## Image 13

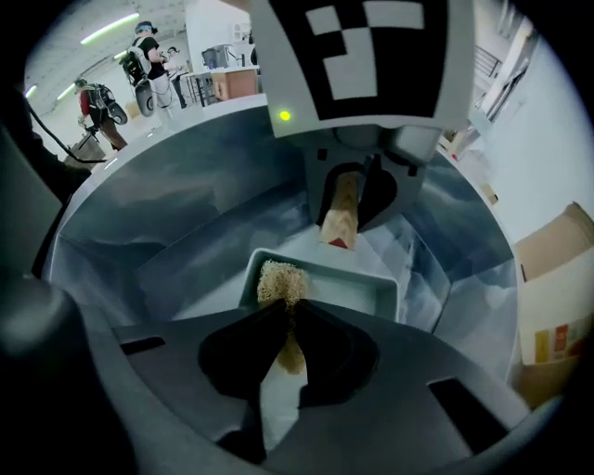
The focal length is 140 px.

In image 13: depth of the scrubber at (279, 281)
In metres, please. 0.12 metres
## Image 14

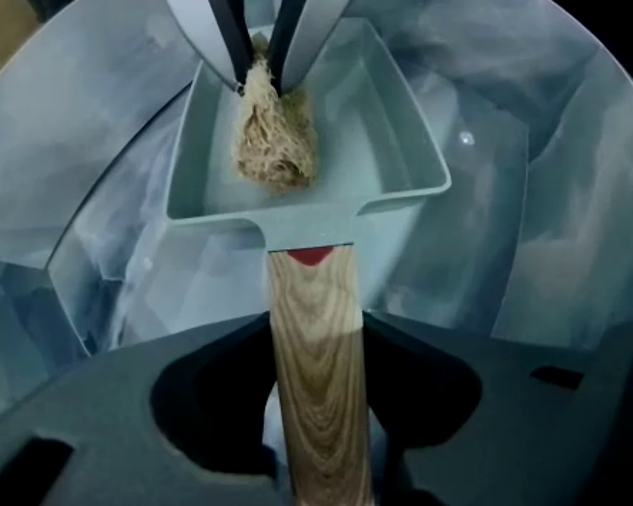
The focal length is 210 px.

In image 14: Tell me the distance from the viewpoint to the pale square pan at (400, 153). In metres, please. 0.14 metres
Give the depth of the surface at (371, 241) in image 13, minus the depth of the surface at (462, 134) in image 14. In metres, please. 0.05 metres
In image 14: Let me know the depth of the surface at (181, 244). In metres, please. 0.14 metres
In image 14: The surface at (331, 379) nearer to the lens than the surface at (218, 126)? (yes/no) Yes
